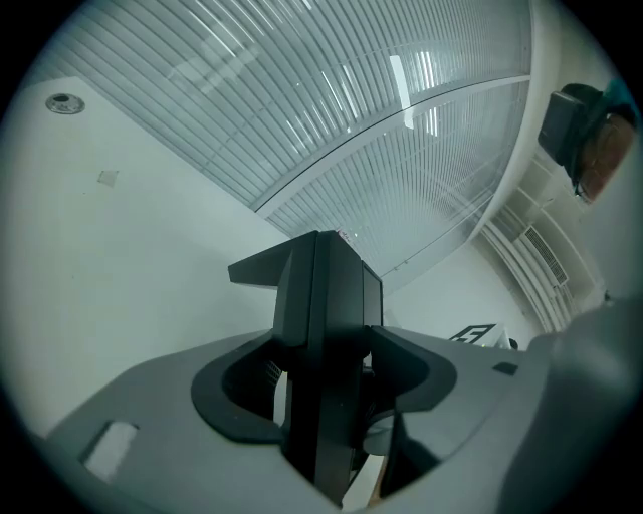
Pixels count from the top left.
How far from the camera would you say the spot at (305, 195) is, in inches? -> 16.8 inches
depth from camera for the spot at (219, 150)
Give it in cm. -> 24.5 centimeters
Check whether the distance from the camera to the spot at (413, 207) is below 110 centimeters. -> yep
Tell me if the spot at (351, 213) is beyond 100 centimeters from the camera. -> nope
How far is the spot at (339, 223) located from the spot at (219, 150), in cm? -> 44.3 centimeters
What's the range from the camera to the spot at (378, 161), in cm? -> 41.3 centimeters
